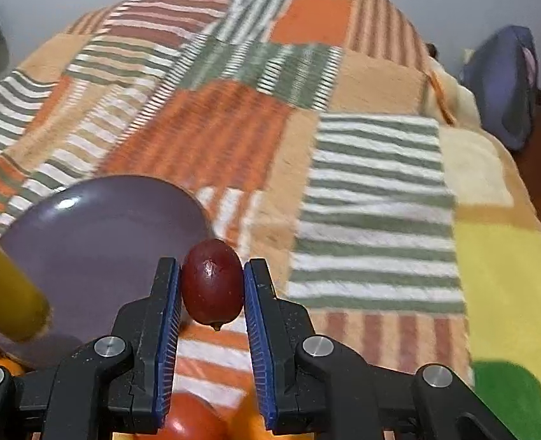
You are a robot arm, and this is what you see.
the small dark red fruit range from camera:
11.2 cm.
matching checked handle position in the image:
Not found.
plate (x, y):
(105, 239)
